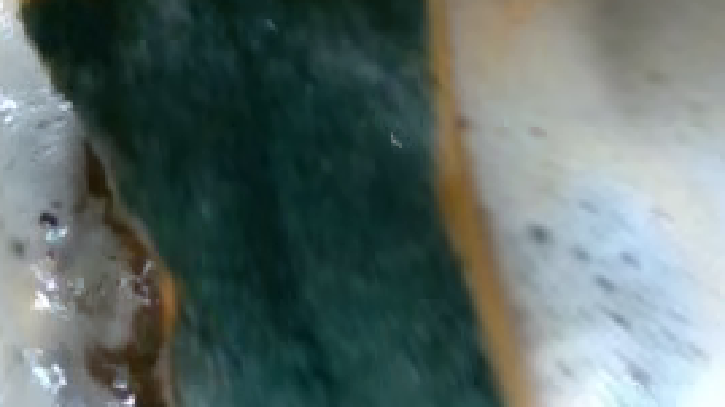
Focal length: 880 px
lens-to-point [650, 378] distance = 0.147 meters
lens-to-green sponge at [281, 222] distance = 0.116 meters
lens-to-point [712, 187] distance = 0.136 meters
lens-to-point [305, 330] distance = 0.122 meters
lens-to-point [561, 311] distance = 0.143 meters
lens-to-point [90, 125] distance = 0.111 meters
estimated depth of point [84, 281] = 0.143 meters
